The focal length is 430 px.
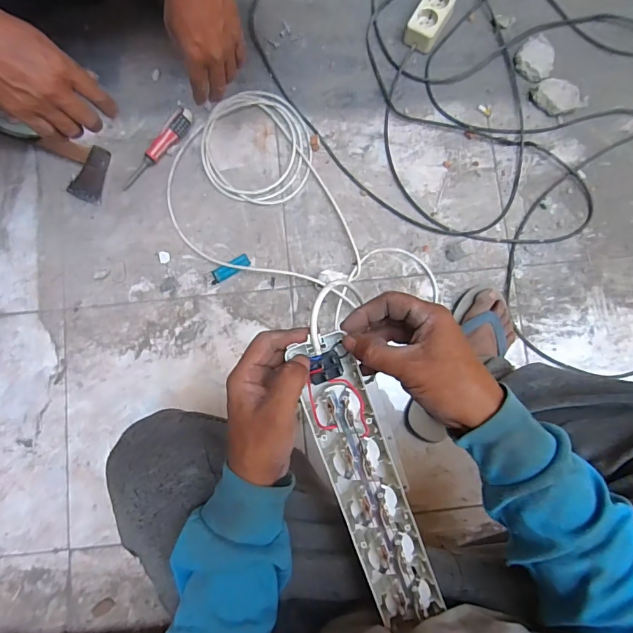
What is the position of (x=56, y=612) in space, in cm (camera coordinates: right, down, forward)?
(-41.3, 47.1, 67.7)

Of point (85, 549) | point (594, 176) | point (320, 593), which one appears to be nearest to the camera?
point (320, 593)

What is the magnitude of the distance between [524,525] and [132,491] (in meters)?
0.308

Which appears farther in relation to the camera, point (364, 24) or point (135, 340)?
point (364, 24)

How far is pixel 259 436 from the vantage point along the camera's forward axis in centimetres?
31.9

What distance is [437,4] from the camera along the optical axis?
2.635 ft

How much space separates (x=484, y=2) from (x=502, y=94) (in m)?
0.196

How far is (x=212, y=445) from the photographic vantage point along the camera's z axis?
0.383 metres

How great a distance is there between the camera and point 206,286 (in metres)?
0.753

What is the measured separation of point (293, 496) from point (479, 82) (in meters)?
0.810

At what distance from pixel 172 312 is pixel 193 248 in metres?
0.120

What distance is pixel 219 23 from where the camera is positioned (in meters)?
0.516

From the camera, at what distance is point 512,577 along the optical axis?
39.0 centimetres

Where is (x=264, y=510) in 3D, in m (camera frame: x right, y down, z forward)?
(-0.041, 0.151, 0.332)

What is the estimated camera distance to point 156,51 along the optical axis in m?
0.806

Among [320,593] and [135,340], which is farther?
[135,340]

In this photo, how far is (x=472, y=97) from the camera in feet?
2.662

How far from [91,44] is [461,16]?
2.318 feet

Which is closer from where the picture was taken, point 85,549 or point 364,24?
point 85,549

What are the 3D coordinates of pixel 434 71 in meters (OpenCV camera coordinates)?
(0.224, -0.466, 0.815)

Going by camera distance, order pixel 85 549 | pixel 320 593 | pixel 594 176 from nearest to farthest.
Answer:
pixel 320 593 < pixel 85 549 < pixel 594 176

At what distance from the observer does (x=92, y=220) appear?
0.767 meters

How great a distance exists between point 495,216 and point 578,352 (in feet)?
0.914
